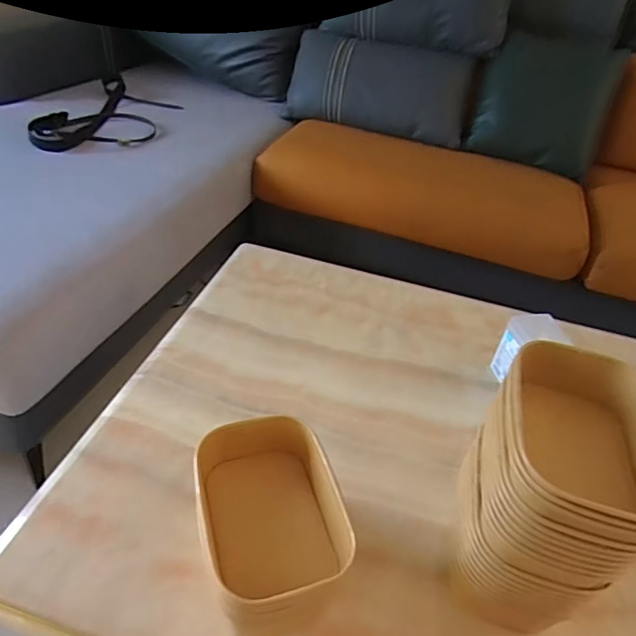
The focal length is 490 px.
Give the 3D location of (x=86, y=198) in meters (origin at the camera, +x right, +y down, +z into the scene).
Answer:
(-0.526, -0.271, 1.122)

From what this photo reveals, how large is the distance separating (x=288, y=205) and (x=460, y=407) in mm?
953

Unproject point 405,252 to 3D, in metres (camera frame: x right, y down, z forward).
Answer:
(0.279, -0.210, 1.569)

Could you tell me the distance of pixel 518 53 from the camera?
1.475 meters

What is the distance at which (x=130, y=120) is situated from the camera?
134.5 centimetres

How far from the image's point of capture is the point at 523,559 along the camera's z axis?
1.258 ft

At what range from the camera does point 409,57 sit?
4.785 feet

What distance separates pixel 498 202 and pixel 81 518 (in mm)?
1297

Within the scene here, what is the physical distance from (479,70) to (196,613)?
1.613m

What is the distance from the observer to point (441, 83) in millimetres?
1457

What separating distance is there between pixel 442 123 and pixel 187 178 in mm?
785

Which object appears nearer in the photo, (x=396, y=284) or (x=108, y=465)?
(x=108, y=465)

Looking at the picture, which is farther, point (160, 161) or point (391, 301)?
point (160, 161)

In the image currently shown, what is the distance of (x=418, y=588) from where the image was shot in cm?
47.9

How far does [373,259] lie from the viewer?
158.6cm

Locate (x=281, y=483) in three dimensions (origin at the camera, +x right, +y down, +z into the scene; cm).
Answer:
(-3.7, 16.6, 49.5)

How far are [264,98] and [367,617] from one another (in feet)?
5.277

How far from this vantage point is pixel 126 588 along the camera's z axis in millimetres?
465

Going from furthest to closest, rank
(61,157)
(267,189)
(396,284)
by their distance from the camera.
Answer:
(267,189), (61,157), (396,284)

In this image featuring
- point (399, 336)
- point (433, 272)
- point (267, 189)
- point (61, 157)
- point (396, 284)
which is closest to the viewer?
point (399, 336)

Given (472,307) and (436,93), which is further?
(436,93)

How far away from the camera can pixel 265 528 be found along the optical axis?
0.460 meters

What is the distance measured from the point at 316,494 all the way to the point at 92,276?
22.62 inches
